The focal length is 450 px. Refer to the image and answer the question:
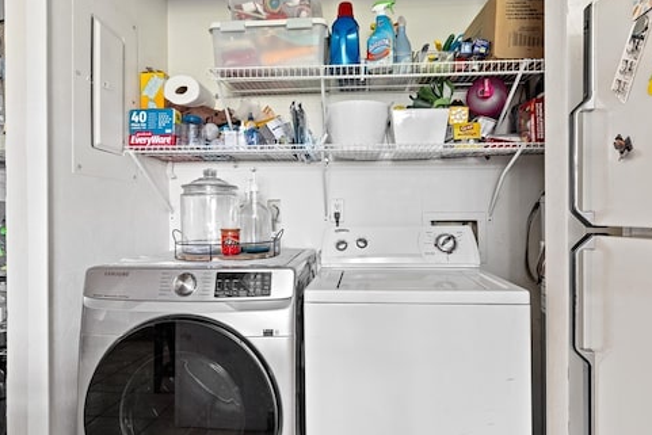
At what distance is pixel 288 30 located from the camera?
168cm

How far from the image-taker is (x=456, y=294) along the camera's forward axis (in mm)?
1330

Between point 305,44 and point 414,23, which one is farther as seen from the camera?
point 414,23

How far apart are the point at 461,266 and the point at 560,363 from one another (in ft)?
1.90

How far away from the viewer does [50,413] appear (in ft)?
4.54

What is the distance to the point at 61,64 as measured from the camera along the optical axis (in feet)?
4.56

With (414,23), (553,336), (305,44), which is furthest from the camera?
(414,23)

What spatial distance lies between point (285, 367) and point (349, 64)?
111 cm

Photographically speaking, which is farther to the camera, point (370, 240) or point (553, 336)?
point (370, 240)

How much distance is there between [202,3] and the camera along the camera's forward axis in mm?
2130

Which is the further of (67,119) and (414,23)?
(414,23)

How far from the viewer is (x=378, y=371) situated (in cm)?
133

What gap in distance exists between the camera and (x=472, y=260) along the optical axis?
1835 millimetres

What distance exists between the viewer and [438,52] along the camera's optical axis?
68.8 inches

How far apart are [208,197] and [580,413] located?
5.01 ft

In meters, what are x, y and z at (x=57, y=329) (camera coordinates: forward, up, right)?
(1.42, -0.35, -0.84)

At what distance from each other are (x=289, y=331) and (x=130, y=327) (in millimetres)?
498

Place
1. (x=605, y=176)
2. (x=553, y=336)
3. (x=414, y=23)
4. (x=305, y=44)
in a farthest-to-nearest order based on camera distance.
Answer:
(x=414, y=23) > (x=305, y=44) > (x=553, y=336) > (x=605, y=176)

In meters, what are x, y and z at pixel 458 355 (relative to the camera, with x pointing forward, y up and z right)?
(1.32, -0.40, 0.38)

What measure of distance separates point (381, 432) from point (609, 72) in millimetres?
1136

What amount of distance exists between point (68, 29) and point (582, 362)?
1833 mm

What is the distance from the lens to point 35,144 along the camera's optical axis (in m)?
1.33

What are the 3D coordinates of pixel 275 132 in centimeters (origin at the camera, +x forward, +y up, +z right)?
(180, 35, -20)
